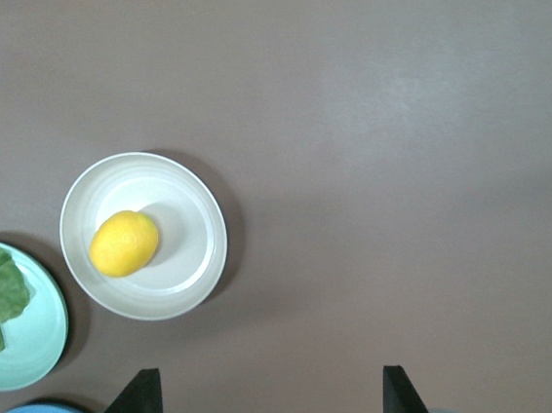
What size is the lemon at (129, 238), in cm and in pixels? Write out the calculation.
Real span ~ 7.7 cm
Endpoints: (98, 270), (149, 218)
Span in pixels = sqrt((149 - 98)**2 + (270 - 218)**2) = 73 px
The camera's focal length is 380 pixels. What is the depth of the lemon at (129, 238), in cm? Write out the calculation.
Depth = focal length * real span / span in pixels = 380 * 7.7 / 73 = 40.1 cm
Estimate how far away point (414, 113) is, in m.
0.417
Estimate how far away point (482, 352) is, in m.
0.466
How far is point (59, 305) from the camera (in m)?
0.462
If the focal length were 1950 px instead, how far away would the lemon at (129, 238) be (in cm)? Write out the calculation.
Depth = focal length * real span / span in pixels = 1950 * 7.7 / 73 = 205.7 cm
